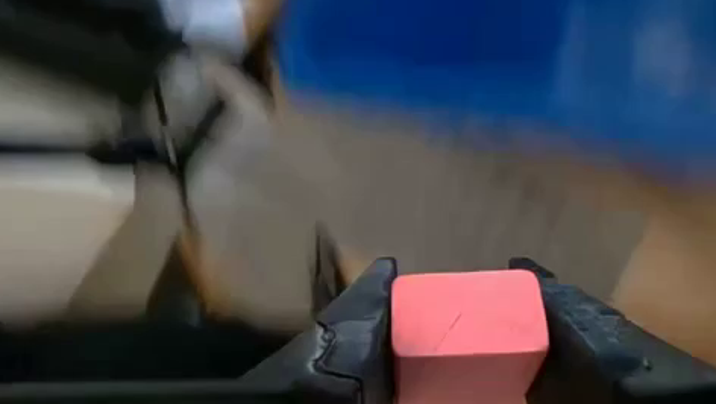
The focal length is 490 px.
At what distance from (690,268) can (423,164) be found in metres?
0.28

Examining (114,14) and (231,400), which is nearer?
(231,400)

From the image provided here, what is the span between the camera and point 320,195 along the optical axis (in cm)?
66.3

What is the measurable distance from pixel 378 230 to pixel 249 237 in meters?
0.27

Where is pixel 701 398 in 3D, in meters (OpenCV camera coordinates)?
(0.031, 0.018, 0.041)

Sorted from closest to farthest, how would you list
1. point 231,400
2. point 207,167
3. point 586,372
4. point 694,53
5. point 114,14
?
point 231,400, point 586,372, point 694,53, point 114,14, point 207,167

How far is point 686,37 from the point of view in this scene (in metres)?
0.36

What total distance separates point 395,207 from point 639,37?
0.982 ft

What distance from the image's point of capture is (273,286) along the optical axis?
0.71 m

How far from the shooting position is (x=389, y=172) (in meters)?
0.58

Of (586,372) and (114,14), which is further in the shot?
(114,14)

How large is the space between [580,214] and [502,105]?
21.5cm

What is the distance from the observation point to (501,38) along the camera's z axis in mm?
483

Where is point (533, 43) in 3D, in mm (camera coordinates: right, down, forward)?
(169, -153, 457)

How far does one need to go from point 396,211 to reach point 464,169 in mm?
100

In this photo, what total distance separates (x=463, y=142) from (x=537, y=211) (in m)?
0.11

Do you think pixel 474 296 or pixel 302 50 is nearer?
pixel 474 296

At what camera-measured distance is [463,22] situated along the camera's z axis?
504 millimetres

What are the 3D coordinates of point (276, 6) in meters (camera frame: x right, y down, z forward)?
(-0.126, -0.308, 0.788)

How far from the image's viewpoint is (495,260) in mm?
464

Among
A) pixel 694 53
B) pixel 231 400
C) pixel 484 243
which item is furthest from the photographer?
pixel 484 243

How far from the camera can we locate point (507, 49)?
477 millimetres

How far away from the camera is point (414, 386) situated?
84 millimetres
